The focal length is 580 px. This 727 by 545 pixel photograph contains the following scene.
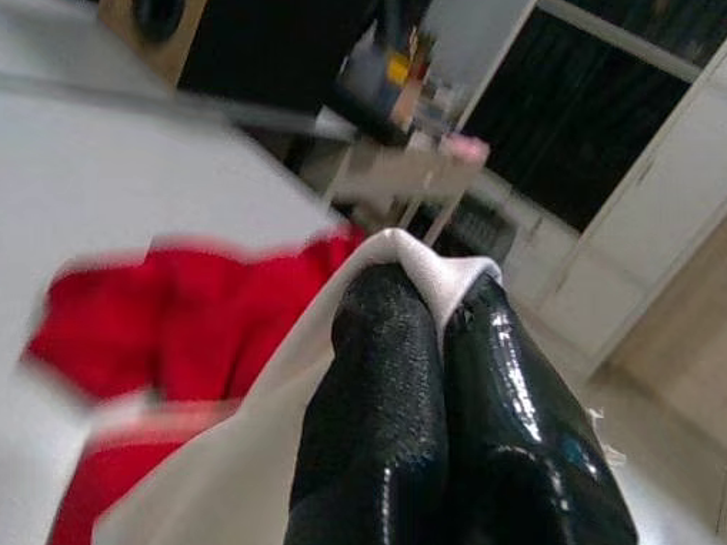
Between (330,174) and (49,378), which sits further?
(330,174)

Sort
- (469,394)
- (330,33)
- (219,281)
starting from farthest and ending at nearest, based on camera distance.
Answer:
1. (330,33)
2. (219,281)
3. (469,394)

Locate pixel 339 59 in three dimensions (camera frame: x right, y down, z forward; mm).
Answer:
(-38, -329, 881)

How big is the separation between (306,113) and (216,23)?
22.9 cm

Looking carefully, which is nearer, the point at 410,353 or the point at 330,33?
the point at 410,353

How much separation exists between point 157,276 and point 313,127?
624 mm

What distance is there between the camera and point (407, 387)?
62 millimetres

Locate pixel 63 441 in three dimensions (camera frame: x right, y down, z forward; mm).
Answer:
(-136, 77, 268)

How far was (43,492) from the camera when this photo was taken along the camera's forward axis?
0.244 m

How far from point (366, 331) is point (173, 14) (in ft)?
2.533

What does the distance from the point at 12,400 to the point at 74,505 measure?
2.67 inches

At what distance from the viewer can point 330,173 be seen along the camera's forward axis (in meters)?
1.031

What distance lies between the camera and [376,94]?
3.451 feet

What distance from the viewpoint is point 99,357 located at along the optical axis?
12.05 inches

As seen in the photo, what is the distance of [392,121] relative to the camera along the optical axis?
3.188 feet

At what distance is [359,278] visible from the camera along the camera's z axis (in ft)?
0.267

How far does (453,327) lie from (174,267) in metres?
0.306

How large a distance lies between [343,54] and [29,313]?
2.234 feet

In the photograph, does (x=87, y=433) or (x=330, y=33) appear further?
(x=330, y=33)

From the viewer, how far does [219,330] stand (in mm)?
331

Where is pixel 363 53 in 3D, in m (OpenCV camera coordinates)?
(-0.001, -0.400, 1.041)

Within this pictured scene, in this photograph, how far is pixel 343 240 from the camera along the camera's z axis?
470 millimetres

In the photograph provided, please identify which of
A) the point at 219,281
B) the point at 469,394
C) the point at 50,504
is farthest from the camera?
the point at 219,281
